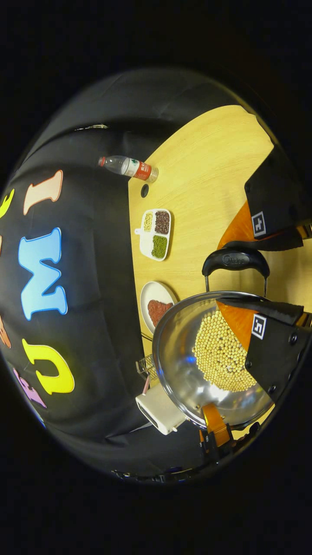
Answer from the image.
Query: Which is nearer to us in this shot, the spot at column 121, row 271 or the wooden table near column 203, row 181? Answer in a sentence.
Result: I'd say the wooden table near column 203, row 181.
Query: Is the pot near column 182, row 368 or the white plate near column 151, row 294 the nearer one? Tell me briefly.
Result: The pot.
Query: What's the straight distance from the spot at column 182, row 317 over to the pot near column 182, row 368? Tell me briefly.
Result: Just about 12.4 centimetres.
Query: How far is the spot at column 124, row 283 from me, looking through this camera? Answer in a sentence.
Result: It's about 62.2 centimetres away.
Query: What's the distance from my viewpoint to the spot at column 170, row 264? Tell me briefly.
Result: 41.9 centimetres or so.
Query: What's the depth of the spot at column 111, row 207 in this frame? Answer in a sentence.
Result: The depth is 56.1 centimetres.
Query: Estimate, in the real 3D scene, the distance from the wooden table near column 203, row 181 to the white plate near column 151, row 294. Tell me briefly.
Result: Around 41.3 centimetres.
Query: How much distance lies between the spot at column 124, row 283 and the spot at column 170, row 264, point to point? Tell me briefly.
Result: Around 30.9 centimetres.
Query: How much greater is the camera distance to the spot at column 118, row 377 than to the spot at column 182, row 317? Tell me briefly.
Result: Roughly 37.9 centimetres farther from the camera.
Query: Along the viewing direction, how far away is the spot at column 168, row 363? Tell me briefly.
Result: Depth: 22.1 centimetres.
